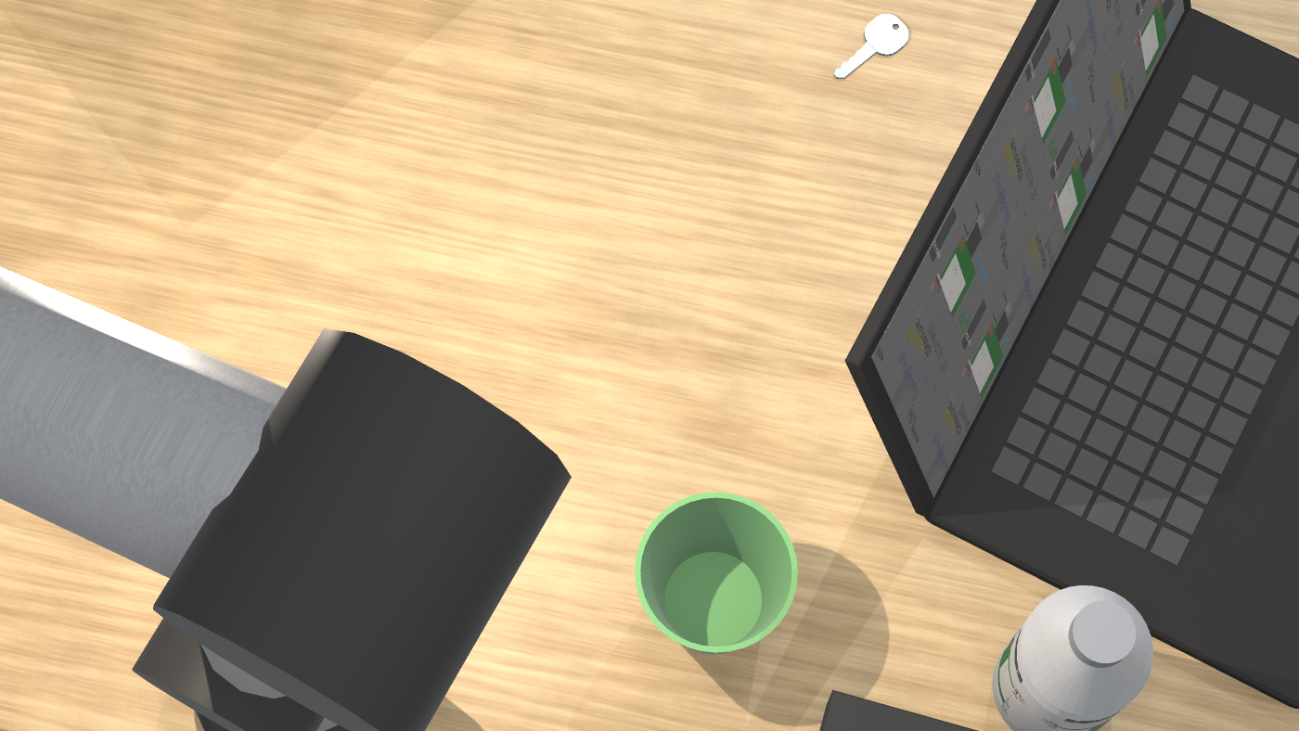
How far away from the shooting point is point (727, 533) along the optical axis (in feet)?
4.46

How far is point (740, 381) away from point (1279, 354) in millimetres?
297

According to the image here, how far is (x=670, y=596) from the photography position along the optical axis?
1377 millimetres

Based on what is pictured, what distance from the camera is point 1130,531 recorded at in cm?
137.7

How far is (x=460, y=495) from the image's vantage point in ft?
2.47

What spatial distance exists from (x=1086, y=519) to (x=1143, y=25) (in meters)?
0.27

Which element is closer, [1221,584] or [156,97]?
[1221,584]

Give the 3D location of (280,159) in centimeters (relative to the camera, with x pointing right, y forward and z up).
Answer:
(-21.0, 145.3, 11.8)

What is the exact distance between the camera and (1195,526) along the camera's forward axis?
1.38 meters

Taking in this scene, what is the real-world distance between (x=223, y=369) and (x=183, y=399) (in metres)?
0.02

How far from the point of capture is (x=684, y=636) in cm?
137.1

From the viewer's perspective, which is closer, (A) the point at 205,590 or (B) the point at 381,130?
(A) the point at 205,590

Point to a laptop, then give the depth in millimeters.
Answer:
(1114, 328), 1409 millimeters

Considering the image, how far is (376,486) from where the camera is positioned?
2.445ft

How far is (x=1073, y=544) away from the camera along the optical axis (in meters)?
1.38

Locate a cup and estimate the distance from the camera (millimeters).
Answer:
(715, 572), 1381 millimeters

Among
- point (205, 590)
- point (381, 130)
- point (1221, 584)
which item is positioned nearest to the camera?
point (205, 590)

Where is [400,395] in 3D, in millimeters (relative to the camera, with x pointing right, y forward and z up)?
(-74, 753, -9)

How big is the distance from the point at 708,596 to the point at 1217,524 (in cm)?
27.8
